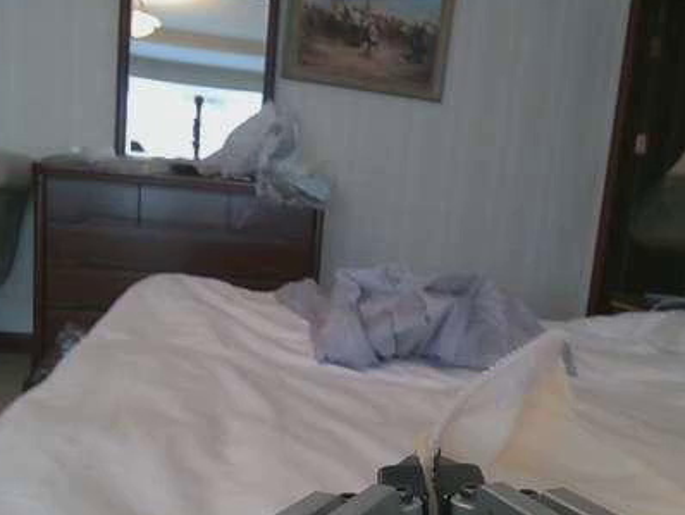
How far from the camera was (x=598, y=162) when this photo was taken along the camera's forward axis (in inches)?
140.70

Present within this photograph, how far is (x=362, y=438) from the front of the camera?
57.0 centimetres

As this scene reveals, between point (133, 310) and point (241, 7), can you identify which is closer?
point (133, 310)

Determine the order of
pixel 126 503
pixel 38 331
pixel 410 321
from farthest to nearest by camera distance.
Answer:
pixel 38 331, pixel 410 321, pixel 126 503

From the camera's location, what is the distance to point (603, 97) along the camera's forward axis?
139.64 inches

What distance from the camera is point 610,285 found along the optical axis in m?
3.479

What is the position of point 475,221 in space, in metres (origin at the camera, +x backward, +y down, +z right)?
(-3.513, -0.183, 0.696)

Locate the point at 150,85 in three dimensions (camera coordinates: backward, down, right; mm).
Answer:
(-3200, -767, -858)

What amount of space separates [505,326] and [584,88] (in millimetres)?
2886

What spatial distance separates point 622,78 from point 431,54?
1.015 m

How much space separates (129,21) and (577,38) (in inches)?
85.17

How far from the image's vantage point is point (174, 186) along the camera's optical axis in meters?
2.825

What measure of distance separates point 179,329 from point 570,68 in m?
3.068

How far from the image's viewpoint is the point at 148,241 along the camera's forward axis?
2834 mm

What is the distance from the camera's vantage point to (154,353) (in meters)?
0.832

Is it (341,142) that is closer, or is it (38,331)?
(38,331)

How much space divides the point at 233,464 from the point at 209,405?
14.4 cm

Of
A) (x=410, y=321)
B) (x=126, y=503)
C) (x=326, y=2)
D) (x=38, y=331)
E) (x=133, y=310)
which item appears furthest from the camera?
(x=326, y=2)

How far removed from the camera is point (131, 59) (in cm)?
317.5

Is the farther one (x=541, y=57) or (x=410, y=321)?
(x=541, y=57)

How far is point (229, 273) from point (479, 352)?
2049mm

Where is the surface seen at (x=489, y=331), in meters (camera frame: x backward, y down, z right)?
(-0.978, 0.109, 0.216)

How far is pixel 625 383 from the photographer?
949 mm
